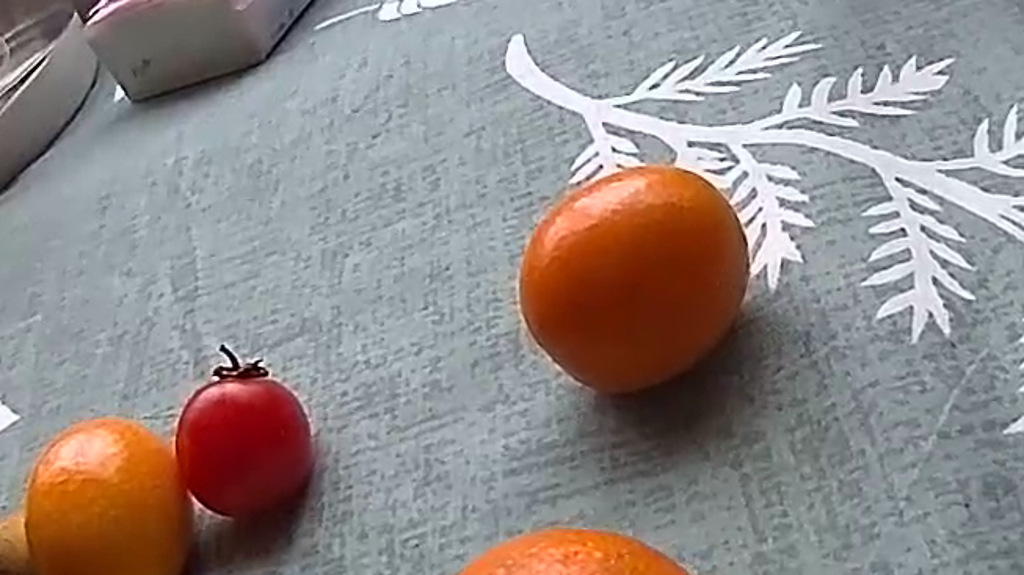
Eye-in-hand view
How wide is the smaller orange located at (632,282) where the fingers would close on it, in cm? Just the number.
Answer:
4.1
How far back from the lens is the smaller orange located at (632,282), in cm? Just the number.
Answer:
16.1
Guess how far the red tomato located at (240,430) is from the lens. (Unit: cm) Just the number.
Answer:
18.5
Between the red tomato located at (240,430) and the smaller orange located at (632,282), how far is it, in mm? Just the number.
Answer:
84
